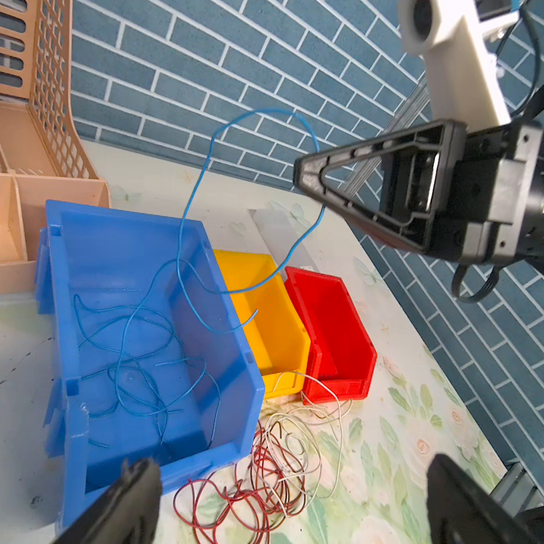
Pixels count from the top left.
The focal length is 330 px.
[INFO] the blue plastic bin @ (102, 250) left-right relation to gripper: Left.
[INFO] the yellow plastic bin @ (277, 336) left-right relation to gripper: Left.
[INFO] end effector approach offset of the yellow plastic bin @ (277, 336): 30.6 cm.
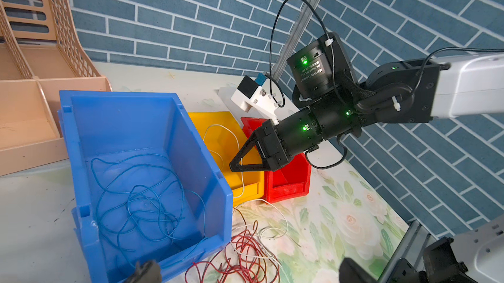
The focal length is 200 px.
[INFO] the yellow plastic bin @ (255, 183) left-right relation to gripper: Right.
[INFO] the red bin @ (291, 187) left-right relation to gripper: Right.
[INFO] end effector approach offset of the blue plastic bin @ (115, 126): 23.1 cm.
